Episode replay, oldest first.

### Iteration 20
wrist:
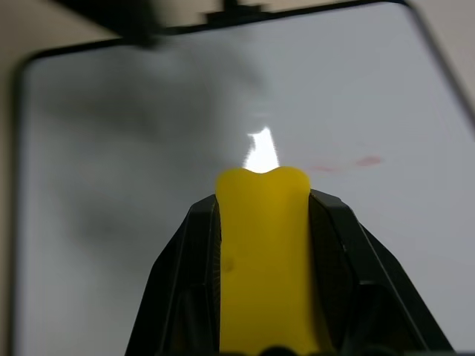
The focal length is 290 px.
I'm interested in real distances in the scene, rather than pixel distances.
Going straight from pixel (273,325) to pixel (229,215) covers 3 cm.

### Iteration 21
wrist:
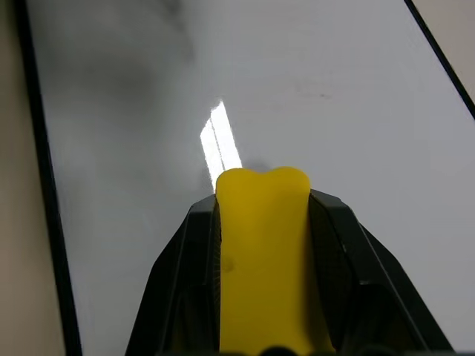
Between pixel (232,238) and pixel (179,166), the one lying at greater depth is pixel (179,166).
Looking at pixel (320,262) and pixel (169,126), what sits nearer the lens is pixel (320,262).
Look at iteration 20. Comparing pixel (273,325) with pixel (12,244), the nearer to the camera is pixel (273,325).

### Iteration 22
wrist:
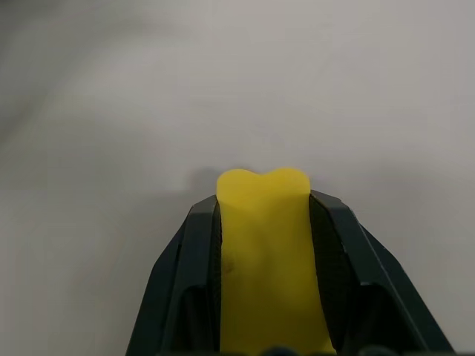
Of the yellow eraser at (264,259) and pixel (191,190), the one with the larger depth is pixel (191,190).
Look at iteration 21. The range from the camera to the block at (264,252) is 8 cm.
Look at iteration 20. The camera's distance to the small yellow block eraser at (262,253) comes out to 8 cm.
